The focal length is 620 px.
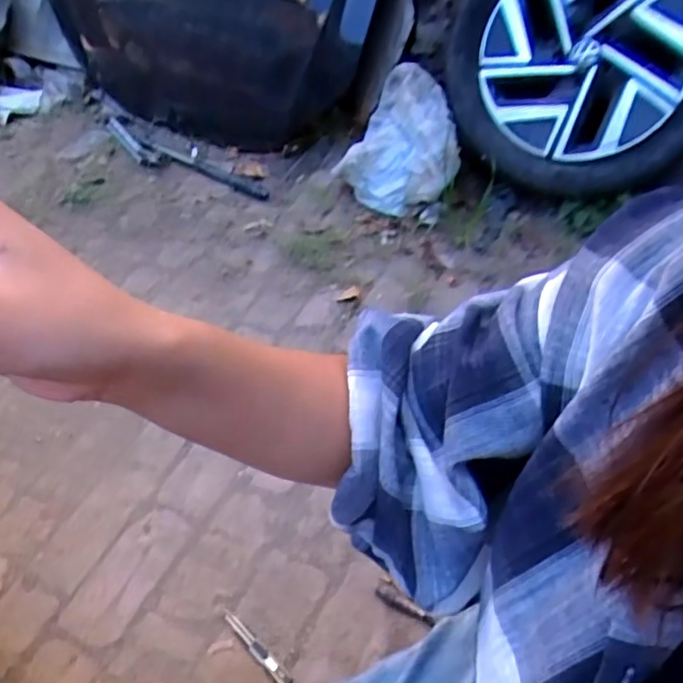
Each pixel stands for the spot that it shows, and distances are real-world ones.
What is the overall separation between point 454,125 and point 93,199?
3.386 ft

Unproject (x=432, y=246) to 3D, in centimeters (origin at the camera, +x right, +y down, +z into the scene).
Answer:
(22.3, -23.2, 152.9)

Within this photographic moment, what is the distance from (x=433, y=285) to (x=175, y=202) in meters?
0.78

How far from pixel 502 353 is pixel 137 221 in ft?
4.85

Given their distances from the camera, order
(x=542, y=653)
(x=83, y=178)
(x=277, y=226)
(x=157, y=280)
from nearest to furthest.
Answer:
(x=542, y=653)
(x=157, y=280)
(x=277, y=226)
(x=83, y=178)

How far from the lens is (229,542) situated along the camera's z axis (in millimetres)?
1032

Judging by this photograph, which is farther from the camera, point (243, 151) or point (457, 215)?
point (243, 151)

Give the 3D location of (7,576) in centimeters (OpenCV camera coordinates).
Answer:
(-54.3, 38.1, 101.3)

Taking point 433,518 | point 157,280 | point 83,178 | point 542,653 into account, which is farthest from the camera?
point 83,178

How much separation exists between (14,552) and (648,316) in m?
1.11

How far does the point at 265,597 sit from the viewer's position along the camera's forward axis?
94.2 centimetres

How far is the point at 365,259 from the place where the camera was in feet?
4.89

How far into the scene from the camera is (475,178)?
153.1 centimetres

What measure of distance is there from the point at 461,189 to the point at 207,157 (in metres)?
0.80

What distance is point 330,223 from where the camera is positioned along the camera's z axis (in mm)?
1562

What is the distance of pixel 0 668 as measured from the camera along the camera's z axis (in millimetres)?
904

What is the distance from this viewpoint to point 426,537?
0.38 m

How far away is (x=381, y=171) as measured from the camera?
1575 millimetres

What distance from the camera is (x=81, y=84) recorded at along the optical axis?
2282mm

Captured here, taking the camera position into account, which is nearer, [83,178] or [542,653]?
[542,653]

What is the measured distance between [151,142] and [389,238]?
0.94 m

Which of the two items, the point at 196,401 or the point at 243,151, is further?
the point at 243,151

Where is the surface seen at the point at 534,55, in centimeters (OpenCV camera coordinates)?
(42.6, -63.3, 138.0)
